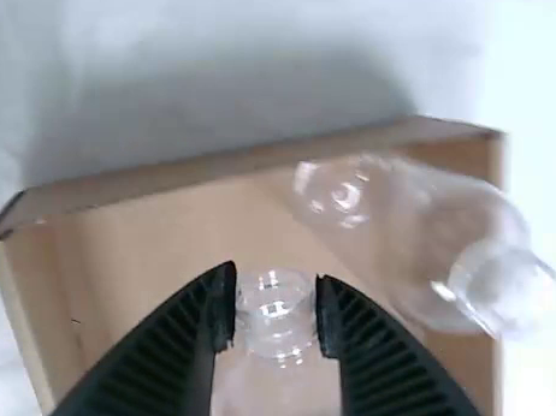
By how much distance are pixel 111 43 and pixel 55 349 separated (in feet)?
0.332

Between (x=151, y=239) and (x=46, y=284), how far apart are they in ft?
0.123

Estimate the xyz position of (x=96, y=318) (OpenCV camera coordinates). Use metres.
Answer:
(-0.066, 0.041, 0.202)

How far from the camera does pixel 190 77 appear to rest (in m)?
0.195

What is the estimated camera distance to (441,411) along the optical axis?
0.291 feet

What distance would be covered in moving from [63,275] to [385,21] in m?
0.149

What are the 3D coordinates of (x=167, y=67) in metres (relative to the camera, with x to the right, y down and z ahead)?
(-0.038, -0.048, 0.192)

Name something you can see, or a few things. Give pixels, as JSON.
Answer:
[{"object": "bottle", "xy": [271, 406]}]

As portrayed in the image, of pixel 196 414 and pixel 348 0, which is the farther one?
pixel 348 0

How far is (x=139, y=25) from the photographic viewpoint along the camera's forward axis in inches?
7.33

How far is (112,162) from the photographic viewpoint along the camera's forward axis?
0.639 ft

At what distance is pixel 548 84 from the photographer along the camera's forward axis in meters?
0.223

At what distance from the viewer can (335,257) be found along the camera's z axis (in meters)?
0.217

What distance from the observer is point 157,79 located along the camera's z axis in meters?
0.193

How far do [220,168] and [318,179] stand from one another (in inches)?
1.82

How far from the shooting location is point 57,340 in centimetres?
17.9
